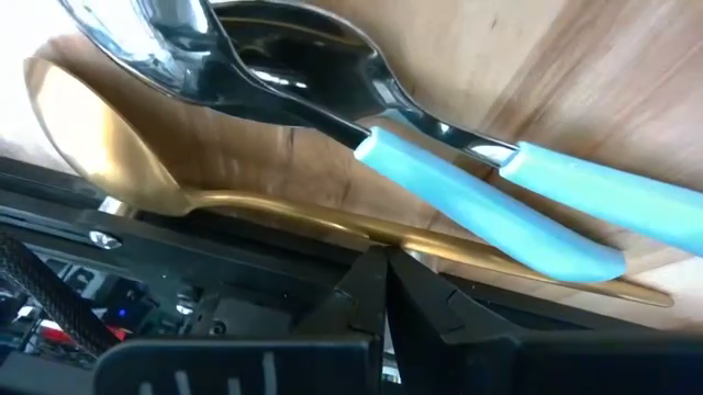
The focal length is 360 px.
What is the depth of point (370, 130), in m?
0.079
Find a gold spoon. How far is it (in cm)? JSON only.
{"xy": [96, 140], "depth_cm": 9.7}
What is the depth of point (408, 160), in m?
0.082
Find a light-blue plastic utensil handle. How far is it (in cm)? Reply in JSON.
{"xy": [565, 256], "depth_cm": 9.7}
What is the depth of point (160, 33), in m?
0.068
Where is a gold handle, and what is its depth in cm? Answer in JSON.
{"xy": [455, 248], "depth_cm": 11.0}
